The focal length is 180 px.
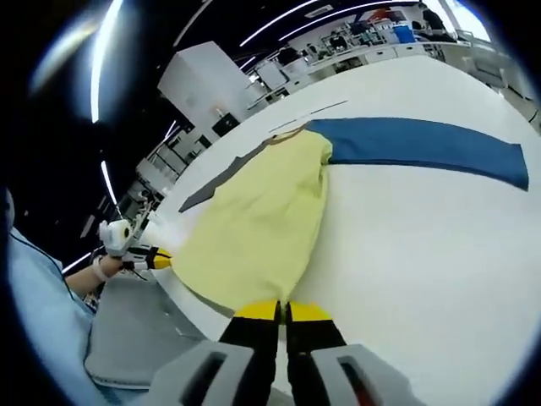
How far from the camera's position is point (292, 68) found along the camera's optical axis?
67.54 inches

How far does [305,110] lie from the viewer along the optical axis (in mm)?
511

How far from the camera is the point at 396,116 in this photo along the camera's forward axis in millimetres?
222

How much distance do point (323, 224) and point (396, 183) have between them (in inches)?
3.73

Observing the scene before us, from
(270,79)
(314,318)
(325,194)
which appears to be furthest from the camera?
(270,79)

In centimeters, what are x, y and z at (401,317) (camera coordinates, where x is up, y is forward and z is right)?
(-7.1, 8.9, 8.6)

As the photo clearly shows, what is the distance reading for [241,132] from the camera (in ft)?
3.07

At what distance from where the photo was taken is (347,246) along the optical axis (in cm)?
15.5

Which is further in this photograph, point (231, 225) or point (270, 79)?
point (270, 79)

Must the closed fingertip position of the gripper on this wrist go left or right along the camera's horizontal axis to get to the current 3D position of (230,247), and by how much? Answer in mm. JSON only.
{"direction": "left", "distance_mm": 82}

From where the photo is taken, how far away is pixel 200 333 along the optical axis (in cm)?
18.5

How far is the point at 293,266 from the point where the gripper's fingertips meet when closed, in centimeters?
3.0

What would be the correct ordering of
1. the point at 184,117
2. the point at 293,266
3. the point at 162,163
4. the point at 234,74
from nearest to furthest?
the point at 293,266 → the point at 234,74 → the point at 184,117 → the point at 162,163

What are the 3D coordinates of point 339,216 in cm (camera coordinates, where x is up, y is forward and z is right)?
(0.1, 18.3, 6.3)

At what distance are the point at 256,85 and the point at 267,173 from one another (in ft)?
8.58

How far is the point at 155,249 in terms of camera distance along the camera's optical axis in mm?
338

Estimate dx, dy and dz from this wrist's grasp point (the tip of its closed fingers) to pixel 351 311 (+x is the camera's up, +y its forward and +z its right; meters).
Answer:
(-0.018, -0.011, 0.044)

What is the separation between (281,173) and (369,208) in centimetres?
16.1

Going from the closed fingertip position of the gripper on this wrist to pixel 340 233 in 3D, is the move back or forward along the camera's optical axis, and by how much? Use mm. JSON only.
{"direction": "forward", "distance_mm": 41}

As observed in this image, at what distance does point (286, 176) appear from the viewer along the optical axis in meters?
0.27

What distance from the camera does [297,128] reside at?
1.387 feet

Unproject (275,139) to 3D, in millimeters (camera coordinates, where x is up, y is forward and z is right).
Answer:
(207, 448, -11)

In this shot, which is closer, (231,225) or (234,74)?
(231,225)

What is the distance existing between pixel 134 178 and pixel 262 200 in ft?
21.07

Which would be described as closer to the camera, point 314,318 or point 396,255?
point 314,318

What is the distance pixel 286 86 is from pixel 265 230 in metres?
2.40

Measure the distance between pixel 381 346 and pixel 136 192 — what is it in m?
6.55
